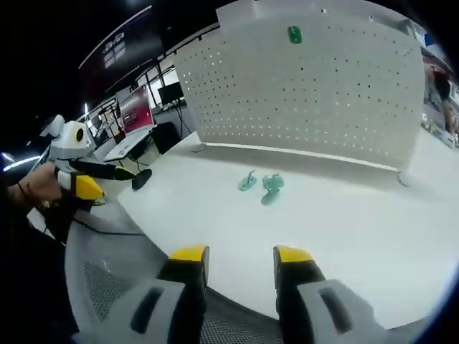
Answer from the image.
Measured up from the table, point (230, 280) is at 0 mm.
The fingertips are 110 mm off the table.
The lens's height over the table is 233 mm.
